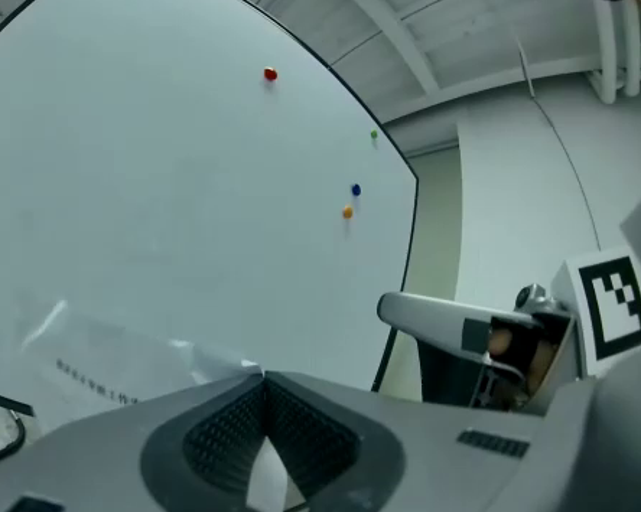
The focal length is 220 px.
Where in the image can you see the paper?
(113,356)

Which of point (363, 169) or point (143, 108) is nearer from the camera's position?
point (143, 108)

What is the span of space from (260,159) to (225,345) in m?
0.34

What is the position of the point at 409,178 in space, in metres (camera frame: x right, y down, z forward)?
(0.369, -0.315, 0.878)

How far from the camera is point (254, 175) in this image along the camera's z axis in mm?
366

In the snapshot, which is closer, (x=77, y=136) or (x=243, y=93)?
(x=77, y=136)

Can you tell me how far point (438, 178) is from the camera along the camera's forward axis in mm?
1866

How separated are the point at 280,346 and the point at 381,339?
449mm

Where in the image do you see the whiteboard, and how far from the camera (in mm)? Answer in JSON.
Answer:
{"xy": [134, 155], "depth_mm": 221}

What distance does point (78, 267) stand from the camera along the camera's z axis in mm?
171

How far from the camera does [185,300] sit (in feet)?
0.92

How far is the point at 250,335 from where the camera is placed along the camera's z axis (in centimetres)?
36.1

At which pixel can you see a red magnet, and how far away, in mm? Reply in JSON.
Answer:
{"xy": [269, 74], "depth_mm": 378}

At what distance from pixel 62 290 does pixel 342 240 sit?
55.5 centimetres

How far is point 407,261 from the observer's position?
2.836 feet

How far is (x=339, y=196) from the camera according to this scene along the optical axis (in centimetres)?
54.1

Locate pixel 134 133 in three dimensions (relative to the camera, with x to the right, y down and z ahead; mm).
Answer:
(-255, -187, 218)

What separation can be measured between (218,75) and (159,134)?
0.571ft

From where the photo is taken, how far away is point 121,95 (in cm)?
19.6

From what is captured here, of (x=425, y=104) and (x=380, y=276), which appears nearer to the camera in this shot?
(x=380, y=276)
